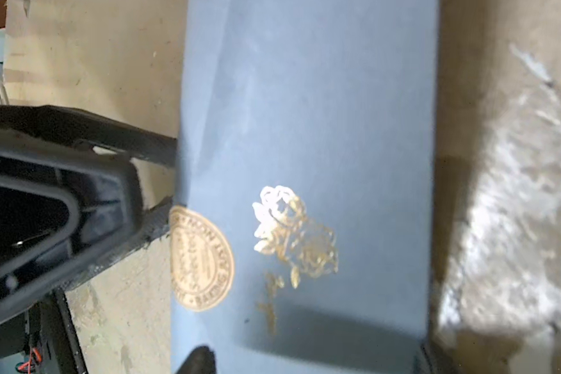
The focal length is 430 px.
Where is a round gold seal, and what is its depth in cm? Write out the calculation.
Position in the image: (200, 259)
Edge pixels: (201, 216), (203, 310)
Size in pixels = √((203 - 201)² + (310 - 216)²) = 94 px
Real size ≈ 2.4 cm
Depth = focal length × real size / size in pixels = 430 × 2.4 / 94 = 11.0 cm
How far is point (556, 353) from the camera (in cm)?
7.8
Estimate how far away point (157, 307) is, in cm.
20.6
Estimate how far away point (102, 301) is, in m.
0.265
